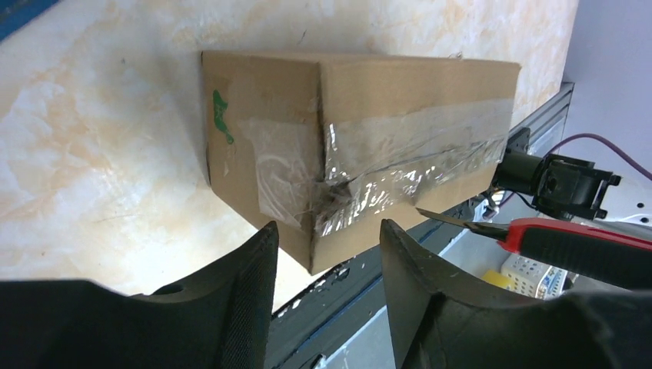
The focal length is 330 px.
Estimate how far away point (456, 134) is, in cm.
19.9
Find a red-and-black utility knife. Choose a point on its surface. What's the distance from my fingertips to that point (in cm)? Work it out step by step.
Where the fingertips would meet: at (331, 227), depth ≈ 14.9 cm
Red-and-black utility knife: at (605, 255), depth ≈ 13.0 cm
Ahead = object depth - fingertip depth = 13.0 - 14.9 = -1.9 cm
Right of the fingertips ≈ 10.9 cm
Down from the fingertips ≈ 0.9 cm
Distance = √(ahead² + right² + down²) = √((-1.9)² + 10.9² + 0.9²) = 11.1 cm
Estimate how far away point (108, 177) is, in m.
0.192
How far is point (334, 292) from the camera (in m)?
0.373
